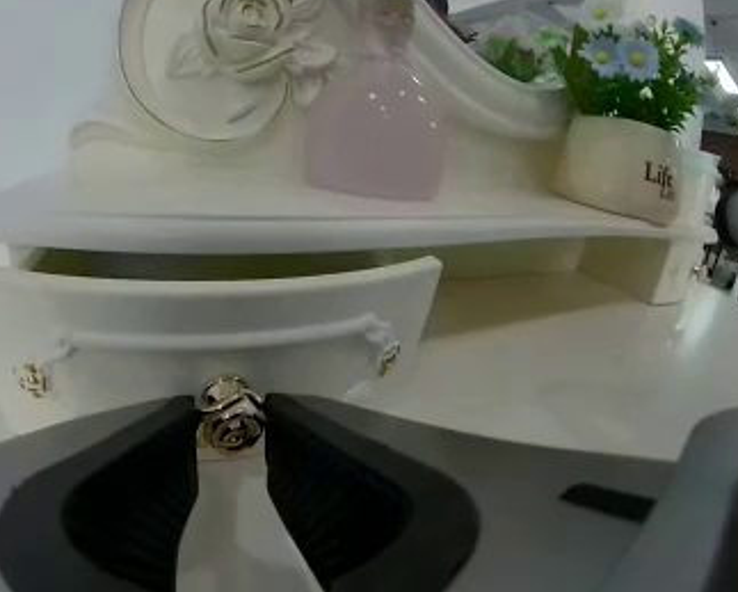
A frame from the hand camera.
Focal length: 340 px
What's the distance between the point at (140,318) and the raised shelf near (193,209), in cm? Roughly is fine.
4 centimetres

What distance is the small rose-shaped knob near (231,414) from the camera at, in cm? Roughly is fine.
10 centimetres

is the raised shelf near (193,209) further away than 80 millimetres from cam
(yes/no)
yes

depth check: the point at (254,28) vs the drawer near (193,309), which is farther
the point at (254,28)

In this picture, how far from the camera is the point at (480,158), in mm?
305 millimetres

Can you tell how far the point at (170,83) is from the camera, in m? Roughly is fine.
0.15 metres

